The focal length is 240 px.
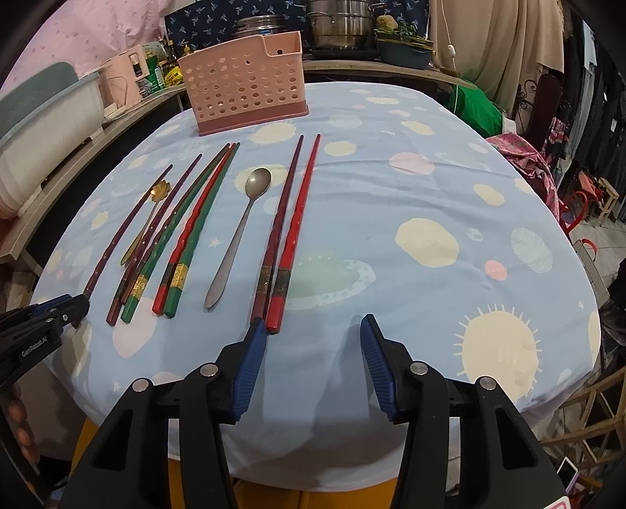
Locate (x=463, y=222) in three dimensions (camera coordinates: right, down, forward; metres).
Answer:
(0.119, -0.032, 0.166)

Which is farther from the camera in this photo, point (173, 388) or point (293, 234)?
point (293, 234)

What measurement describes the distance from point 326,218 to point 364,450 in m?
0.15

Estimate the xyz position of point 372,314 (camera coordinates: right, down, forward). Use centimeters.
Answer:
(2.9, 2.6, 12.0)

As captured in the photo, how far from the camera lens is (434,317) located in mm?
124

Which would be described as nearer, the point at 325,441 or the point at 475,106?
the point at 325,441

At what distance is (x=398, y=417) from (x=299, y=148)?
261 millimetres

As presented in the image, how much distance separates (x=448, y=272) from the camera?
0.461 feet

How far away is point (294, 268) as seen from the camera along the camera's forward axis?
0.503ft

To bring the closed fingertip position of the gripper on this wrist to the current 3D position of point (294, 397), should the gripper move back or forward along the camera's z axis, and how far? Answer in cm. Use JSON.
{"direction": "back", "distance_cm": 2.3}

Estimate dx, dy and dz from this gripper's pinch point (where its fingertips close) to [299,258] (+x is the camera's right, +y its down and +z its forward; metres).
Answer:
(-0.011, -0.040, 0.028)

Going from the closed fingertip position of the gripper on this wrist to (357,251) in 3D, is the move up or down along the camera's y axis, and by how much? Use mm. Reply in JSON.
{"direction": "up", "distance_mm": 44}

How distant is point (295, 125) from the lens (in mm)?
295

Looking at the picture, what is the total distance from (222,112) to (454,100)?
97.5 cm

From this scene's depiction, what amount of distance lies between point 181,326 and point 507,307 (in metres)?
0.21

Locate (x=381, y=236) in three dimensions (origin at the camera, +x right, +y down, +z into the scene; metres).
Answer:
(0.046, -0.018, 0.163)

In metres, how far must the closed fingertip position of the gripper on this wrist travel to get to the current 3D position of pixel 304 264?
0.04

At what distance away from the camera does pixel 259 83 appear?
0.899 feet

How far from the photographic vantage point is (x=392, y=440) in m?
0.09

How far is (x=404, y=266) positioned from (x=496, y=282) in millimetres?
70

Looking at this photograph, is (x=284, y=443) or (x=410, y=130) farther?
(x=410, y=130)

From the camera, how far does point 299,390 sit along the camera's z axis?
10.8 cm

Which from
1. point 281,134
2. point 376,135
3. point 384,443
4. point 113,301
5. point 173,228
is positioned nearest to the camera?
point 384,443

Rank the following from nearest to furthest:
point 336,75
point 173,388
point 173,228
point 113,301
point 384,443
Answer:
point 173,388
point 384,443
point 113,301
point 173,228
point 336,75

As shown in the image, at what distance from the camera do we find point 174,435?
93 millimetres

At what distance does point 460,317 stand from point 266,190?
18.2 centimetres

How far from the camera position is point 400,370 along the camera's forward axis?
0.254 ft
